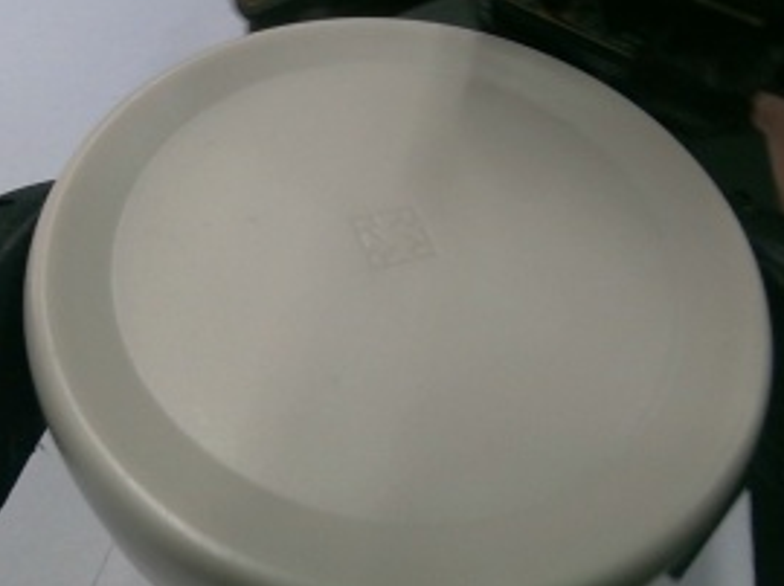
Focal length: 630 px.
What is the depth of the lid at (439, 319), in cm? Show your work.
Physical span ≈ 8.1 cm
Opposite edges: (27, 319), (768, 319)
Span in pixels = 768 − 27 = 741 px
Distance = focal length × physical span / span in pixels = 630 × 8.1 / 741 = 6.9 cm
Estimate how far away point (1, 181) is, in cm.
27.2
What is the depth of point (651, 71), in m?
0.103
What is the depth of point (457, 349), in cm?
6.8
